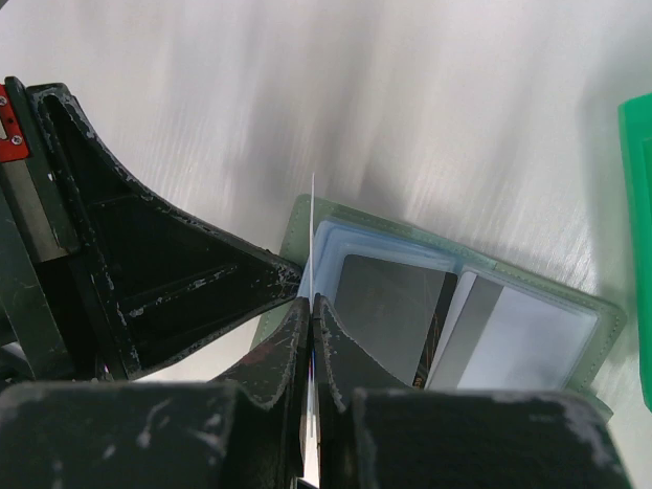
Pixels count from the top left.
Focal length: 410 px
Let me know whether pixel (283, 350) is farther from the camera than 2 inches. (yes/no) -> Yes.
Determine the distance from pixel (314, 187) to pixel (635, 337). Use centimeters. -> About 16.7 centimeters.
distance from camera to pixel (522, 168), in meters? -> About 0.188 meters.
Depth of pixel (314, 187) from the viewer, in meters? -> About 0.224 meters.
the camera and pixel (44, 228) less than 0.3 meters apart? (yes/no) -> Yes.
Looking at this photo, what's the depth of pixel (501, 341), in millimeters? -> About 199 millimeters.
